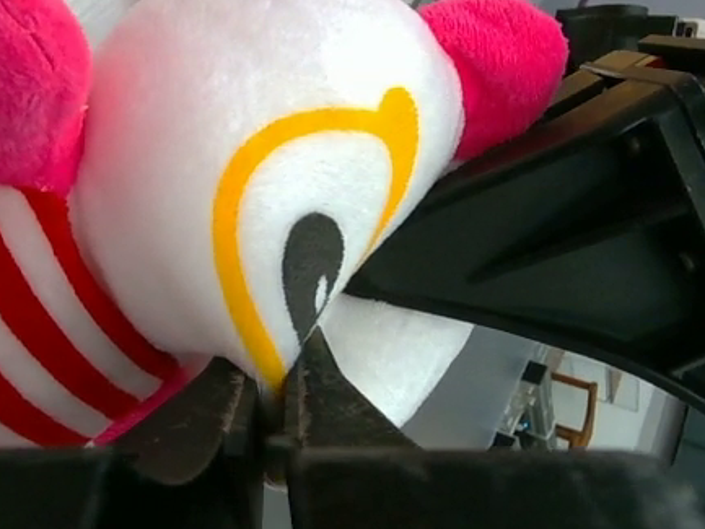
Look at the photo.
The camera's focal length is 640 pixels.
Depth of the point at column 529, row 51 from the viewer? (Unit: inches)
The camera is 5.4 in from the point at column 529, row 51.

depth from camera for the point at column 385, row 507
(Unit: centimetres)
Maybe 3.2 cm.

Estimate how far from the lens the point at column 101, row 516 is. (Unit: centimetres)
Estimated at 3.4 cm.

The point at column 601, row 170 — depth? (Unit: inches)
Around 5.5 in.

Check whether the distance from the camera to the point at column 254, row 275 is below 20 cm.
Yes

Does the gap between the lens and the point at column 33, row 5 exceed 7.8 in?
No

